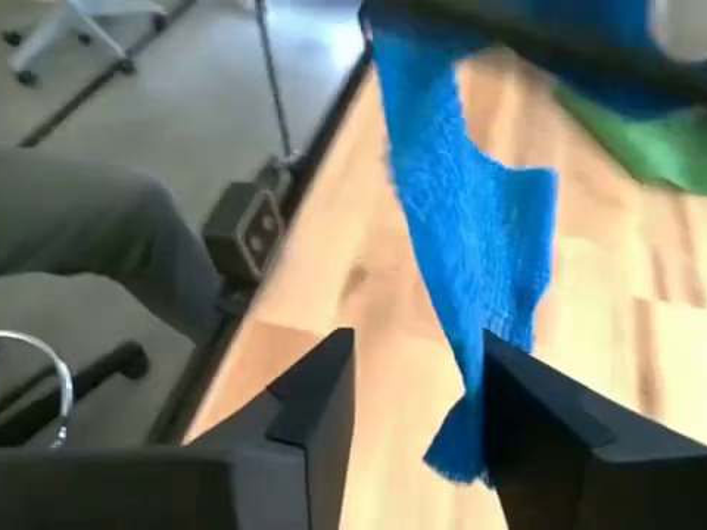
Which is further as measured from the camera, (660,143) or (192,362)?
(660,143)

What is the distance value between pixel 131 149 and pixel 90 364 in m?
0.88

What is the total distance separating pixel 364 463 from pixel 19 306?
1.34 meters

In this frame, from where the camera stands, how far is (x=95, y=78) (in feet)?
6.38

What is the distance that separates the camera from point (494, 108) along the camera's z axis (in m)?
0.42

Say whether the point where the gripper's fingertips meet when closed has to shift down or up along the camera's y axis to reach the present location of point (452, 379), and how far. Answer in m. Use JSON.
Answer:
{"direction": "down", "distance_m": 0.044}

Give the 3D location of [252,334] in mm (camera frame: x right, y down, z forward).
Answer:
(-61, 42, 289)

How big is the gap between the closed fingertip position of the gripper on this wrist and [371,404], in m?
0.16

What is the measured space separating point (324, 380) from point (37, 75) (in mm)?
2440

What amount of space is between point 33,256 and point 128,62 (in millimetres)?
1670

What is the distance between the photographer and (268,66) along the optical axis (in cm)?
191.8

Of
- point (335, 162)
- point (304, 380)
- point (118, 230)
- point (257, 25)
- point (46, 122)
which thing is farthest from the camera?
point (257, 25)

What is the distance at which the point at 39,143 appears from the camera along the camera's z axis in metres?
1.69

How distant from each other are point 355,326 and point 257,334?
0.06 m

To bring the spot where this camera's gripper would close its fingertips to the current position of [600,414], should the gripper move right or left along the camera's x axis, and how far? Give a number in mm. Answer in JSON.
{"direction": "right", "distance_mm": 20}

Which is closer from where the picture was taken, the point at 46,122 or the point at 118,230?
the point at 118,230

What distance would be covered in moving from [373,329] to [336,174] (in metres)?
0.14

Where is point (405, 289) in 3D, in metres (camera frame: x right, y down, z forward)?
(0.034, 0.016, 0.303)

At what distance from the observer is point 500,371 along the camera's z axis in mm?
83

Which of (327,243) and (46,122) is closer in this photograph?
(327,243)

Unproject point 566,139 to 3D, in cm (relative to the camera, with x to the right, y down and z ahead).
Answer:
(17.6, -10.4, 38.7)

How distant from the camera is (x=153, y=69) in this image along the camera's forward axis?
1967 millimetres

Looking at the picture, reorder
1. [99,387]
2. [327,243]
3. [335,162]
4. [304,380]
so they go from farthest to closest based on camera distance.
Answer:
1. [99,387]
2. [335,162]
3. [327,243]
4. [304,380]

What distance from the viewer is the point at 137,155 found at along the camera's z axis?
1621 millimetres

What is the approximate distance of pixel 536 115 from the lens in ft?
1.34

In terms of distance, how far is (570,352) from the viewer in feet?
0.88

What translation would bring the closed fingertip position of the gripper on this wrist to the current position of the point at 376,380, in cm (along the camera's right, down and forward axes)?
(-0.1, 4.6, 15.6)
